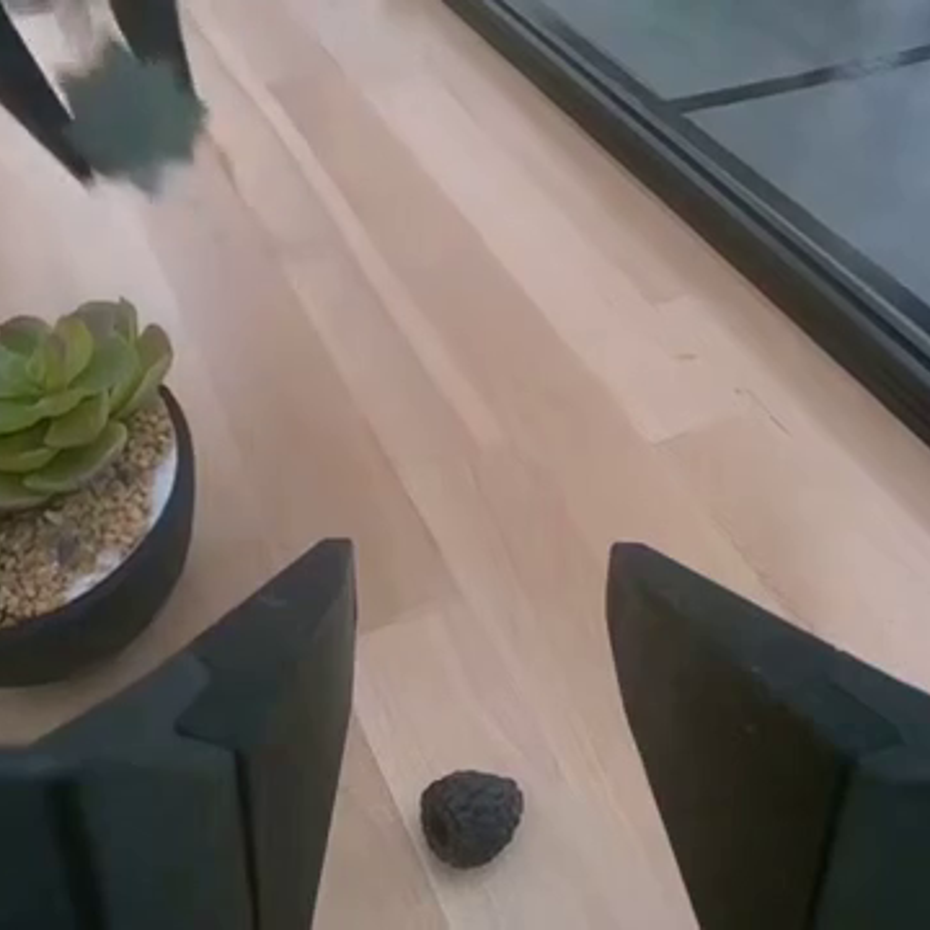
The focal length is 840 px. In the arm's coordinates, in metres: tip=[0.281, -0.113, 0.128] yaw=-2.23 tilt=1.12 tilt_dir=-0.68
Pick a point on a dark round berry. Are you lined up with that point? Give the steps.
Dark round berry: pixel (474, 815)
Where the gripper would land, going straight down: (417, 916)
Error right in the picture ≈ 0.014 m
Error up in the picture ≈ 0.020 m
Picture right, in the arm's axes = (cos(yaw), sin(yaw)) = (cos(-2.23), sin(-2.23)) = (-0.612, -0.790)
Picture up, in the arm's axes = (-sin(yaw), cos(yaw)) = (0.790, -0.612)
Move = error right · picture right + error up · picture up = 0.014 · (-0.612, -0.790) + 0.020 · (0.790, -0.612) = (0.007, -0.023) m
Goal = tip + move = (0.281, -0.113) + (0.007, -0.023) = (0.288, -0.136) m
Distance to move = √(0.007² + (-0.023)²) = 0.024 m
Lined up (within 0.02 m)? 0.024 ≥ 0.02, so no
